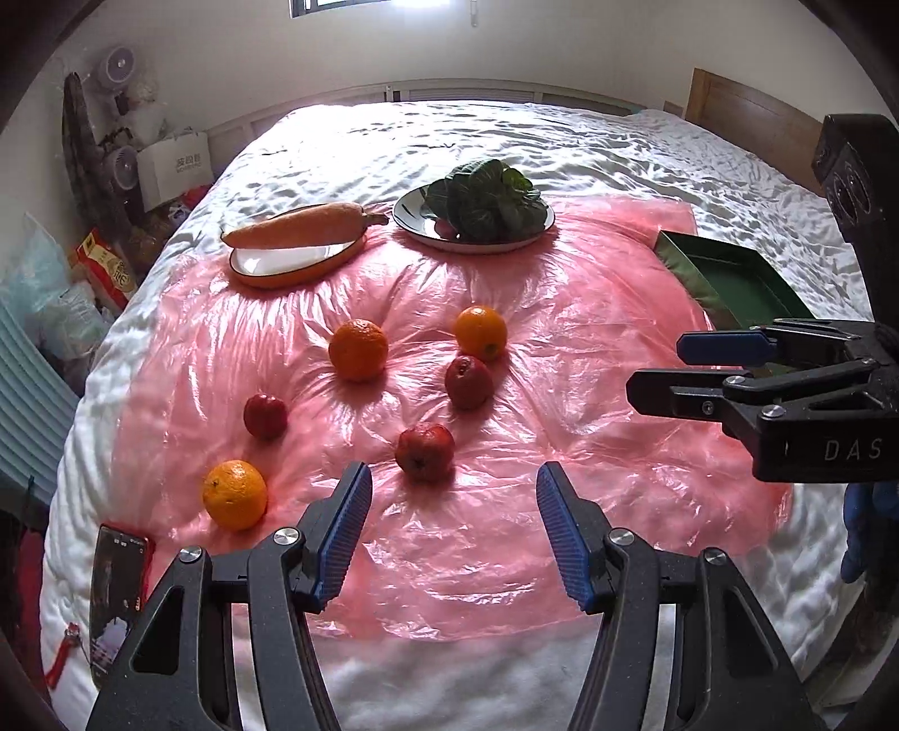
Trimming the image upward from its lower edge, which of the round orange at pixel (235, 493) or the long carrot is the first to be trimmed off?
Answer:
The round orange.
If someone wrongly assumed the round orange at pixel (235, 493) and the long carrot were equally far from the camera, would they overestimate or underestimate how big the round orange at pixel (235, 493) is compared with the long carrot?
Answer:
Overestimate.
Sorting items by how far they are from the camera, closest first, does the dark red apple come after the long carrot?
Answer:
No.
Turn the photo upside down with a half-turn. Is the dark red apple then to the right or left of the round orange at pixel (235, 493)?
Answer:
Left.
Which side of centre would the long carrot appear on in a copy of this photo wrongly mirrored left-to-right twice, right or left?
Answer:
Left.
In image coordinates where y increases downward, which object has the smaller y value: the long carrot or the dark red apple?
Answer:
The long carrot.
